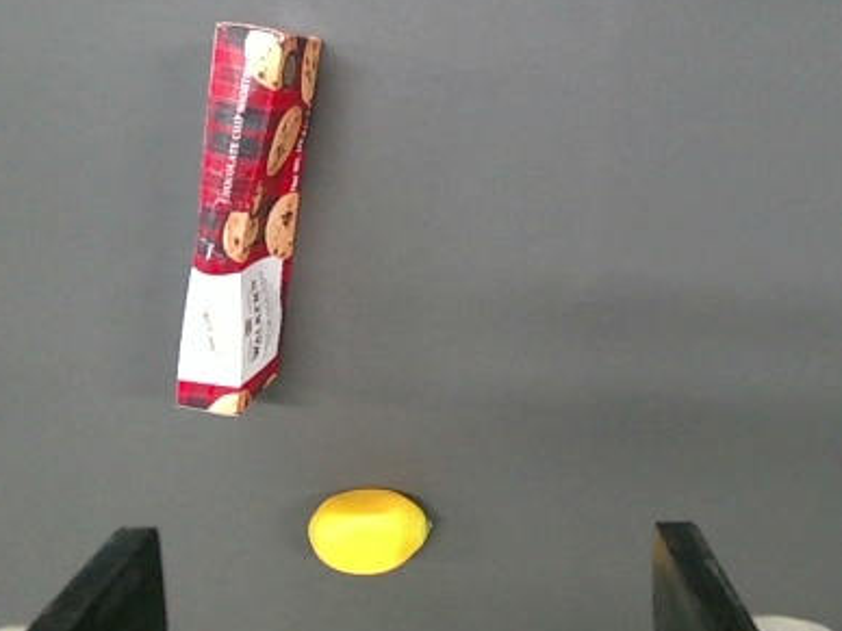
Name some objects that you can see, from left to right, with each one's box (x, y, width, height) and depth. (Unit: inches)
red cookie box: [178, 24, 143, 390]; 18.2 in
yellow lemon: [308, 488, 124, 87]; 22.2 in

